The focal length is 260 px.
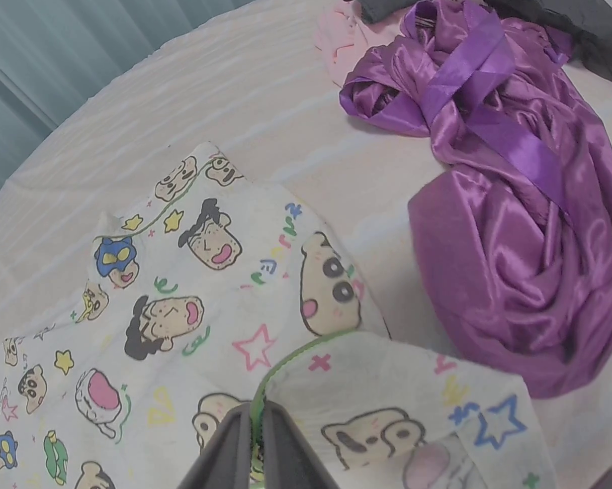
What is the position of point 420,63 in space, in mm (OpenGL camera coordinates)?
(85, 127, -163)

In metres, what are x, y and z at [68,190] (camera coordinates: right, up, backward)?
(-0.382, 0.101, -0.315)

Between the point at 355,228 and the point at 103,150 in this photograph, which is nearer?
the point at 355,228

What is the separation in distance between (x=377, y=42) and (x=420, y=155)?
119mm

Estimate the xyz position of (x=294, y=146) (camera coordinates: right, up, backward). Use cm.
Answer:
(-0.7, 8.2, -21.5)

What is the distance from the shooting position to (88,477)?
91mm

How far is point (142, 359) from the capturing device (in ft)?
0.45

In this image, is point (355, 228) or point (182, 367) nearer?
point (182, 367)

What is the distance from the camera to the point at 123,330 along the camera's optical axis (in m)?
0.15

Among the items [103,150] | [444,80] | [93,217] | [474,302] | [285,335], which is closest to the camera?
[474,302]

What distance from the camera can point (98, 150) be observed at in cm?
35.5

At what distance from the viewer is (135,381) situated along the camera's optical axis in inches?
5.12

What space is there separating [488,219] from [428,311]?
5.3cm

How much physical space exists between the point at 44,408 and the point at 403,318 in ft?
0.96

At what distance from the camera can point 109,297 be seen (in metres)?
0.16

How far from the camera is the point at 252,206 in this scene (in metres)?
0.16

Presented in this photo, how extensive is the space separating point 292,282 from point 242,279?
0.105 feet

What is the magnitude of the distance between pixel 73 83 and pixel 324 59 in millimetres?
1268

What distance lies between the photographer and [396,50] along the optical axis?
0.17 meters

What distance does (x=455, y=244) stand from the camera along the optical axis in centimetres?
11.2

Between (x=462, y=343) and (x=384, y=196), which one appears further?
(x=384, y=196)

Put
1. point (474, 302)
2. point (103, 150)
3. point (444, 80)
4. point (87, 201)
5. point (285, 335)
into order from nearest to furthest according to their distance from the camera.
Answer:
point (474, 302) → point (285, 335) → point (444, 80) → point (87, 201) → point (103, 150)

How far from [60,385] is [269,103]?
34.4 cm
